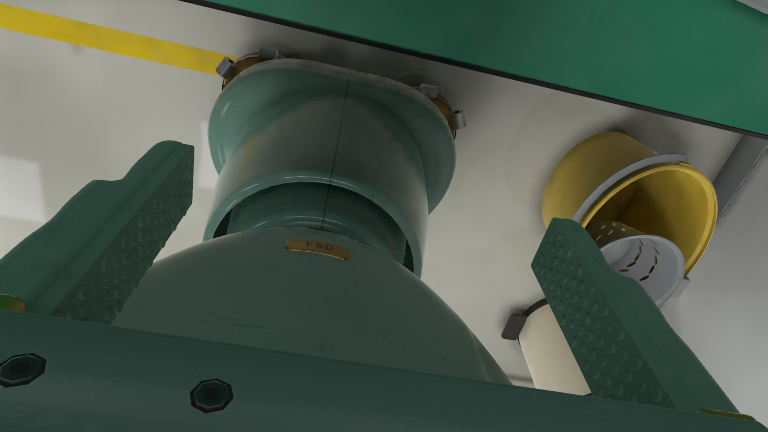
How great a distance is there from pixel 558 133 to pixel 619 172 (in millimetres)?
246

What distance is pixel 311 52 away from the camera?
105.0cm

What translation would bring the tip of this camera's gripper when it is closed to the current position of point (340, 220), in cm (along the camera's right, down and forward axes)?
(-5.1, 0.7, 44.5)

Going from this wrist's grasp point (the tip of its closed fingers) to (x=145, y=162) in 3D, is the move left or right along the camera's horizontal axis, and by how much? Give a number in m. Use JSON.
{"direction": "left", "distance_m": 0.058}

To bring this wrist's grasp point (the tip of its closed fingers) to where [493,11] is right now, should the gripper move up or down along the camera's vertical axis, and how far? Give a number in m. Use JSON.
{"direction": "up", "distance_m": 0.111}

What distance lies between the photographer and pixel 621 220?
49.27 inches

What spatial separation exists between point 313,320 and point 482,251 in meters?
1.03

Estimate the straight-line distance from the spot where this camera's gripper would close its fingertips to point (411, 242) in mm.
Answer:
513

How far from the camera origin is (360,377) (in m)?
0.06

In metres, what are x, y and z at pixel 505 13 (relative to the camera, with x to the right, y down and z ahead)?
(0.067, -0.112, 0.268)

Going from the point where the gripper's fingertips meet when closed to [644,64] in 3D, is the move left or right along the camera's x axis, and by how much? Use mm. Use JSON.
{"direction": "right", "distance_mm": 155}

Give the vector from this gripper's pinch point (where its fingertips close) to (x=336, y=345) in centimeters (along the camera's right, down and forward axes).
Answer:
(-2.9, 8.8, 17.1)

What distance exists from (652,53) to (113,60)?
1096 millimetres

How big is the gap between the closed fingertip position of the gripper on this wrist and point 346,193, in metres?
0.49

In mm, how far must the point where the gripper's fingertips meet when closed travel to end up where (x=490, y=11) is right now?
171

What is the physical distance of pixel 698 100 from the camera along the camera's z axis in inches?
11.62

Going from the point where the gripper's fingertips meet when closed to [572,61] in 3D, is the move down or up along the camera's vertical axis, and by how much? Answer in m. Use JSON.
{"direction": "up", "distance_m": 0.088}

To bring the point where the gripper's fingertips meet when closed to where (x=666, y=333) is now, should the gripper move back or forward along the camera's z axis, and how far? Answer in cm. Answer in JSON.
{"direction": "back", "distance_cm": 4.1}

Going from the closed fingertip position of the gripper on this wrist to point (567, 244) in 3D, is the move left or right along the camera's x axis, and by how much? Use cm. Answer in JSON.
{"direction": "right", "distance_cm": 5.7}

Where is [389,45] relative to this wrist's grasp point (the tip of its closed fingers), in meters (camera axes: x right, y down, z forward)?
(0.006, -0.096, 0.125)
